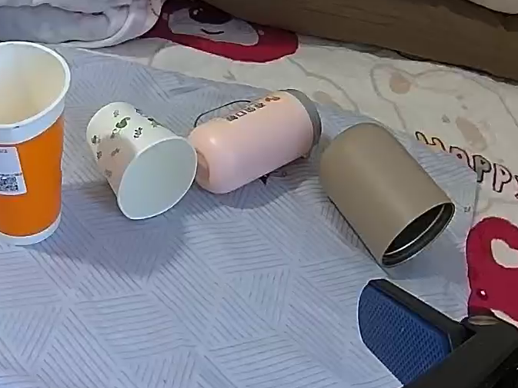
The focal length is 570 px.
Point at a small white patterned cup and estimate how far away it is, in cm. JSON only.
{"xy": [143, 160], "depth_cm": 42.1}
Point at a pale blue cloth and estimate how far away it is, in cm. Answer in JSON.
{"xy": [172, 316], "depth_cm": 39.6}
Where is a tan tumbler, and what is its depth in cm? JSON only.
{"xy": [384, 191], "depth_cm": 42.0}
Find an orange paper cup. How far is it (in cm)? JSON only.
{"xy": [16, 144], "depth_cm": 33.9}
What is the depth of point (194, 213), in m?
0.46
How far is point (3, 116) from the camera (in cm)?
39.3
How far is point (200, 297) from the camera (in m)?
0.41
